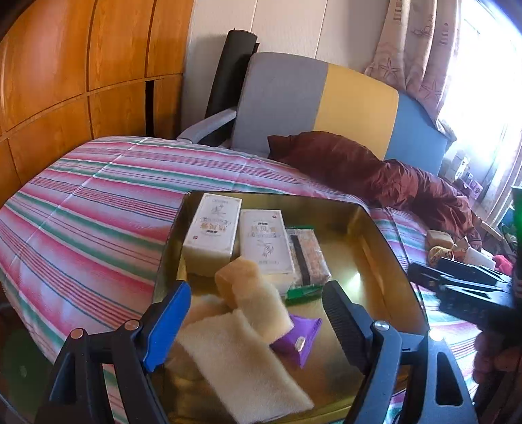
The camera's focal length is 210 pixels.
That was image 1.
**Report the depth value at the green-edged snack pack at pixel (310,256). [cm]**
~25.0 centimeters

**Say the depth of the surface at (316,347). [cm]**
~18.2 centimeters

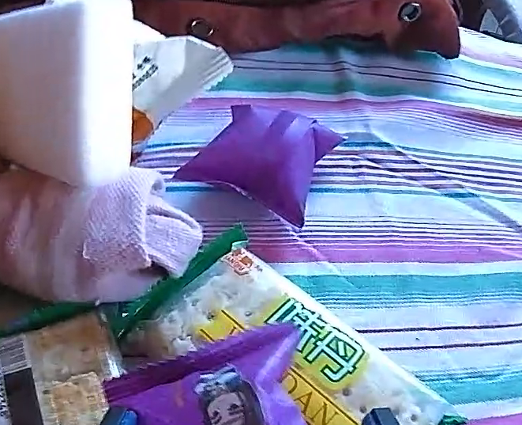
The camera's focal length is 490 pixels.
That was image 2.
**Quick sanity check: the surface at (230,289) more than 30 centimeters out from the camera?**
no

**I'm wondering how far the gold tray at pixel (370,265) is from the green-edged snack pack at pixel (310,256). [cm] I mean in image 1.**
~10.8 centimeters

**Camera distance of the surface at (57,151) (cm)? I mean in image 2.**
~14.1 centimeters

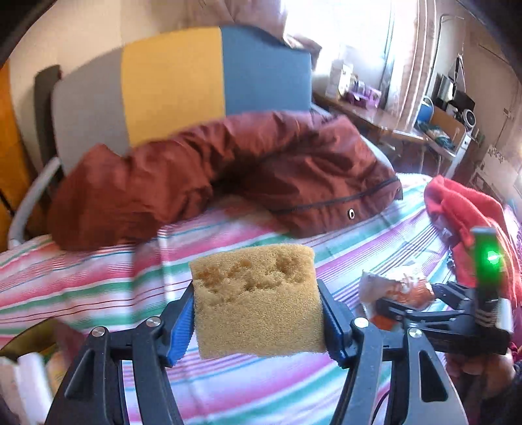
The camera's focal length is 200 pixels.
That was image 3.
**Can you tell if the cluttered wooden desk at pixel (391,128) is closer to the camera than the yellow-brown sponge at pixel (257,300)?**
no

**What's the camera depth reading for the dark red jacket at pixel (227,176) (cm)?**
~28.9 centimeters

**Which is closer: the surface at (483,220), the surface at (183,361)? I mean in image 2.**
the surface at (183,361)

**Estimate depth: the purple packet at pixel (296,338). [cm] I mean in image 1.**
~16.0 centimeters

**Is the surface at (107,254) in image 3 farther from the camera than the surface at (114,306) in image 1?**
yes

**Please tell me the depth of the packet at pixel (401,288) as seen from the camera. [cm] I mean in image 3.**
~16.7 centimeters

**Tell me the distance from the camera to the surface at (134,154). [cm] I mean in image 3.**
~18.9 centimeters

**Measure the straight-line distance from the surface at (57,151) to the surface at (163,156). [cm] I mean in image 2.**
~8.6 centimeters

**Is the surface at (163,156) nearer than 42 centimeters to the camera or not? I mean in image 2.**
yes

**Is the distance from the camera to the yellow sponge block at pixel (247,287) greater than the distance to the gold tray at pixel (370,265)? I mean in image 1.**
no

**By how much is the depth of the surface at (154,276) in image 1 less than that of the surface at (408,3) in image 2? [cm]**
4.6 centimeters

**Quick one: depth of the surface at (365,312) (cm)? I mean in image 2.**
~17.7 centimeters

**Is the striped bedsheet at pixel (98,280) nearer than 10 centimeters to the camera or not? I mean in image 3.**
no

